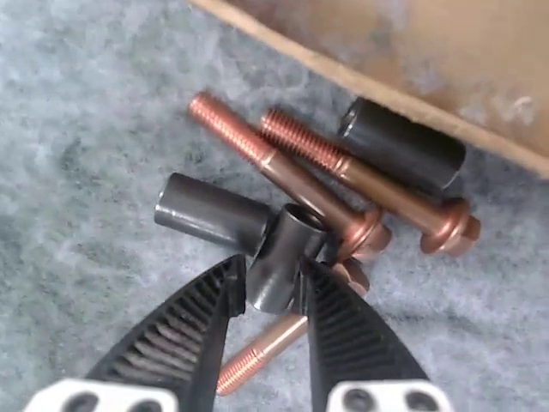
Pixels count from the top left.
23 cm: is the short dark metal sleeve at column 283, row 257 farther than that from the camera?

no

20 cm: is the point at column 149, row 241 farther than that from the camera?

no

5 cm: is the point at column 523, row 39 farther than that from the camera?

yes

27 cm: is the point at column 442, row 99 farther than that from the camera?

no

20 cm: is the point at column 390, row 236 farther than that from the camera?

no

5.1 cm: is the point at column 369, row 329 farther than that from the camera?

yes

